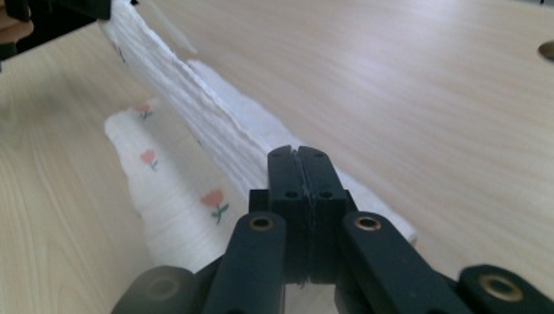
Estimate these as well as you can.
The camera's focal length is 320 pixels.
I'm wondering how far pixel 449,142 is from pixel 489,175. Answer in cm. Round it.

~4 cm

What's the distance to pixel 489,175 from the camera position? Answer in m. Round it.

~0.22 m

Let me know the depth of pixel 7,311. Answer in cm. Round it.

~20 cm

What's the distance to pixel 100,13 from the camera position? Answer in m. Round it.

~0.25 m

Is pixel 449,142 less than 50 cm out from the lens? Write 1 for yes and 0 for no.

1

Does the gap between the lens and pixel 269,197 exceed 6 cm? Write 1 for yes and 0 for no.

1

